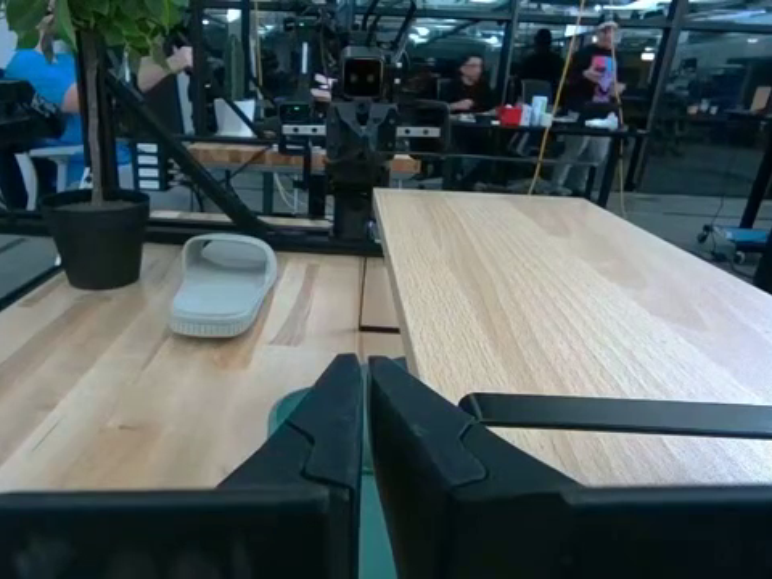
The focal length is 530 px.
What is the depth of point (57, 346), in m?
0.482
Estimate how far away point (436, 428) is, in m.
0.074
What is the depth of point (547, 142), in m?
4.178
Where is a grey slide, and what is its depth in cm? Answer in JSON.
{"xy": [229, 264], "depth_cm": 62.6}
